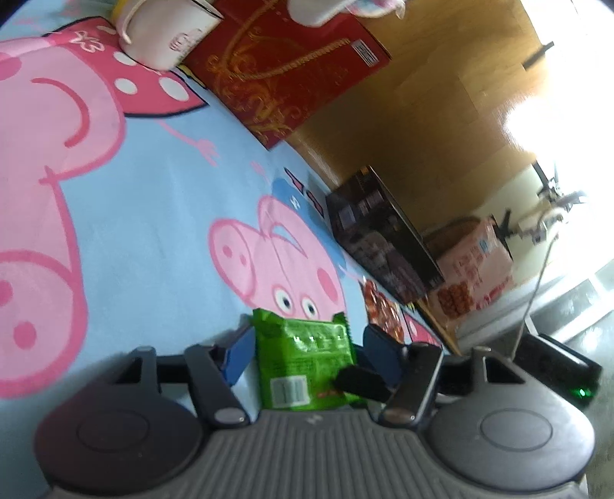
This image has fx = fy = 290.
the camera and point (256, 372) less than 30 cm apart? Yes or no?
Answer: Yes
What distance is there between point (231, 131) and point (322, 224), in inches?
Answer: 6.1 in
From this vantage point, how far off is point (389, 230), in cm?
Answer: 34.8 cm
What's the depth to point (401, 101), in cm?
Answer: 40.4 cm
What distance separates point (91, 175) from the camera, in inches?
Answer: 4.5 in
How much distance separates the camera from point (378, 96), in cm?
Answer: 40.1 cm
